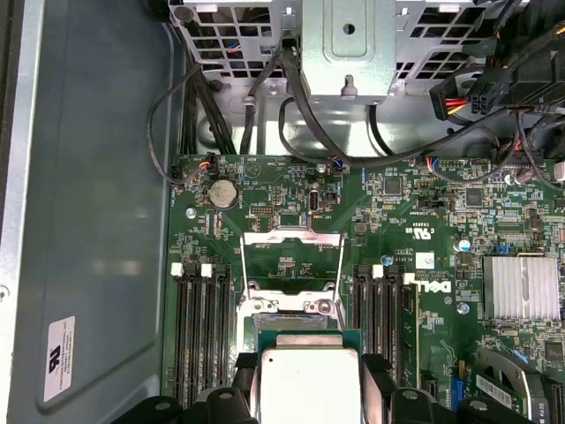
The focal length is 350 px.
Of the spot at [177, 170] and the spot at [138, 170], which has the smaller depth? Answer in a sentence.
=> Between the spot at [177, 170] and the spot at [138, 170], the one more in the foreground is the spot at [138, 170].
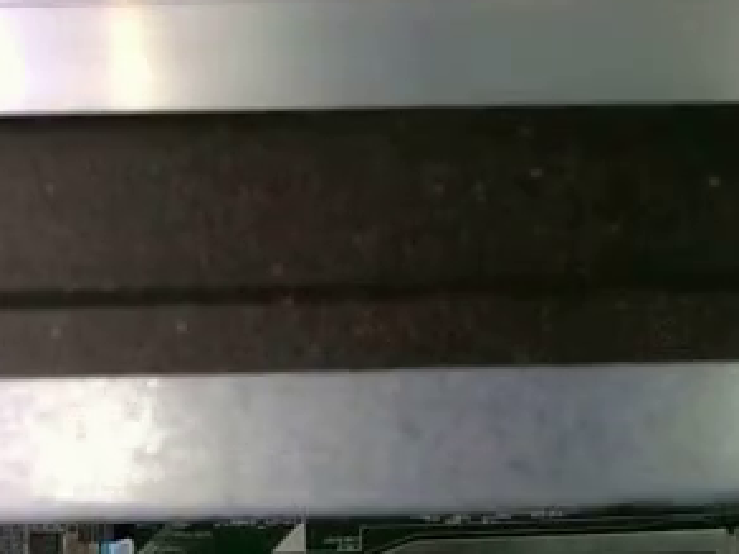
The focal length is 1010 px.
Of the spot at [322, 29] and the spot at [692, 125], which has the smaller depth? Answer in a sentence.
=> Between the spot at [322, 29] and the spot at [692, 125], the one more in the foreground is the spot at [692, 125].
